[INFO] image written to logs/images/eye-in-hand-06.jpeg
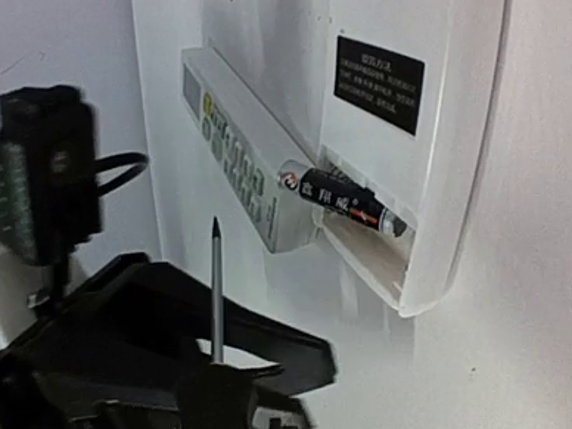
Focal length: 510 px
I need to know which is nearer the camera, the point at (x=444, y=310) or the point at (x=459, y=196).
Closer: the point at (x=459, y=196)

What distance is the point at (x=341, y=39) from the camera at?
Close to 0.131 m.

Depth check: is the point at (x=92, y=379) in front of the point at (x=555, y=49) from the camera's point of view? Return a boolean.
False

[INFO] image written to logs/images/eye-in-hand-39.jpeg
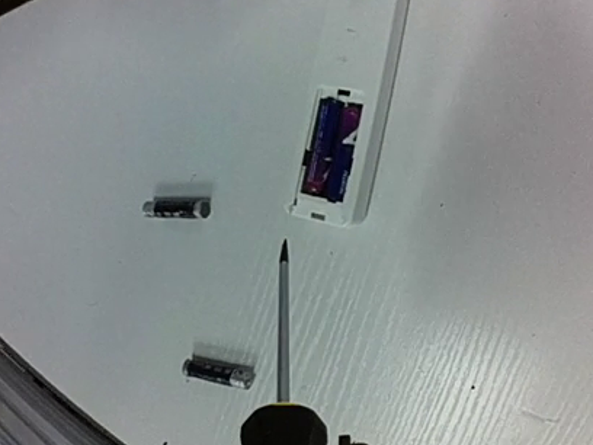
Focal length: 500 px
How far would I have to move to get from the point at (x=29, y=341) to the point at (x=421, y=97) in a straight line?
Estimated: 0.336 m.

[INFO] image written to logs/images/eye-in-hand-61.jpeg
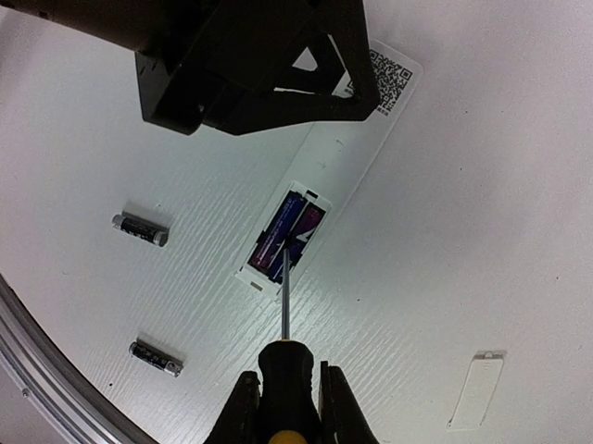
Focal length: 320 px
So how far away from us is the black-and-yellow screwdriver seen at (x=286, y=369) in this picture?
Roughly 0.088 m.

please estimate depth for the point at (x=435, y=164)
Maybe 0.164 m.

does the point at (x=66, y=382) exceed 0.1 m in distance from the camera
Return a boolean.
True

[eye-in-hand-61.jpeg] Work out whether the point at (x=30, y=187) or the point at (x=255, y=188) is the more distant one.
The point at (x=30, y=187) sits farther back.

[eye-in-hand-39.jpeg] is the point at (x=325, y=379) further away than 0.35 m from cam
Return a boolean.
False

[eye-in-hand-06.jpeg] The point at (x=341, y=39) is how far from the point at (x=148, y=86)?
approx 0.430 m

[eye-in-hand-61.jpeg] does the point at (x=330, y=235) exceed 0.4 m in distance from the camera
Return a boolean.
False

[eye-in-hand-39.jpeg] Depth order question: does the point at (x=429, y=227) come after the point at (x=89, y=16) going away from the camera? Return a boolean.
False

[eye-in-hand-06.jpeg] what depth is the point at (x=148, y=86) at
Approximately 0.519 m.

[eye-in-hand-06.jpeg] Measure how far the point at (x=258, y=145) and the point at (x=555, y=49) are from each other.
Just about 0.131 m.

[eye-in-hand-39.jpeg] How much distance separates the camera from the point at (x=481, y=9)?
Looks like 0.213 m.

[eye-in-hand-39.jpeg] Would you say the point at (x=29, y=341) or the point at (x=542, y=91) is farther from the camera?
The point at (x=29, y=341).

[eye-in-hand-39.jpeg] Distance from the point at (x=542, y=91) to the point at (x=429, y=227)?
Close to 0.082 m.

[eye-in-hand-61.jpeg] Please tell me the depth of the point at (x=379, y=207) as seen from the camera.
Roughly 0.172 m from the viewpoint.

